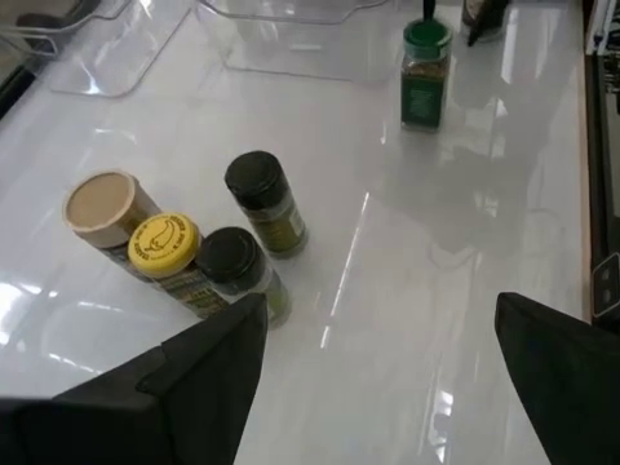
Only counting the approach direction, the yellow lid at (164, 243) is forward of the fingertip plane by 17.7 centimeters.
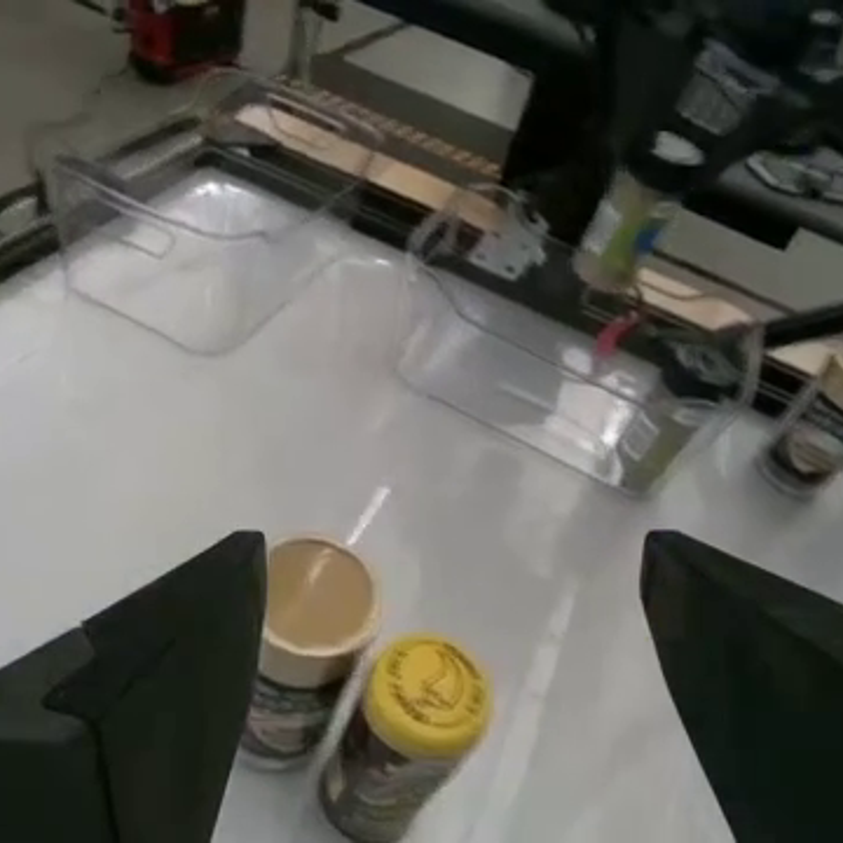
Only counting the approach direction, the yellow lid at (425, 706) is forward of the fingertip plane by 13.2 centimeters.
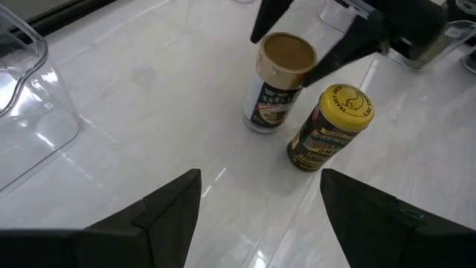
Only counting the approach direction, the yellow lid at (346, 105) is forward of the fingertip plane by 11.4 centimeters.
